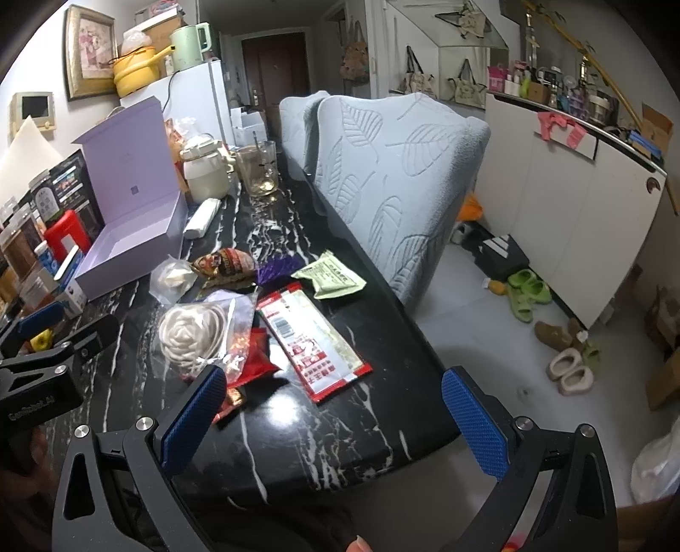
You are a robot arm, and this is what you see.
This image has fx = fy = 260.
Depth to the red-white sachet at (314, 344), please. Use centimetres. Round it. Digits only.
24
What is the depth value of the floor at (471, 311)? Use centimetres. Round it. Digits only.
116
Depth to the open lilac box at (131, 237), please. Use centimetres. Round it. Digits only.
47
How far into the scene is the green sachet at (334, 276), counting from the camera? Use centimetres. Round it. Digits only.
31
